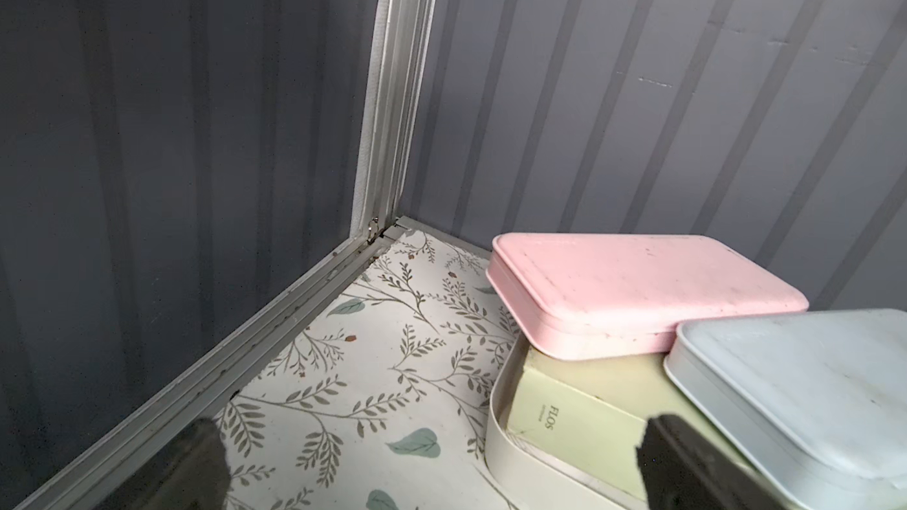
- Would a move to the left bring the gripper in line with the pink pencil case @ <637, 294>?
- no
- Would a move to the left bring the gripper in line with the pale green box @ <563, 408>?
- no
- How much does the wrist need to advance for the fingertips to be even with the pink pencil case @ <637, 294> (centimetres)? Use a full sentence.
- The fingertips would draw even with the pink pencil case @ <637, 294> after a forward move of 13.0 cm.
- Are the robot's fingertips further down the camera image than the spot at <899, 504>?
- No.
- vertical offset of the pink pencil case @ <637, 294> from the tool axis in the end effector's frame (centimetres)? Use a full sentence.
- The up/down move of the end effector in its own frame that lines it up with the pink pencil case @ <637, 294> is 7.0 cm down.
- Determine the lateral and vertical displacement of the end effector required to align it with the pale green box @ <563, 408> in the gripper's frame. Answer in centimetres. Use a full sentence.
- In gripper coordinates, pointing the fingers straight at the pale green box @ <563, 408> calls for a shift of 6.5 cm right and 9.9 cm down.
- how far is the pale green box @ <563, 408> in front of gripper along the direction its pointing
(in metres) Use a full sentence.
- Ignoring sideways offset, the pale green box @ <563, 408> is ahead of the fingertips along the approach axis by 0.085 m.
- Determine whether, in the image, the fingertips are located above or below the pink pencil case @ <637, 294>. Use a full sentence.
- In the image, the fingertips are below the pink pencil case @ <637, 294>.
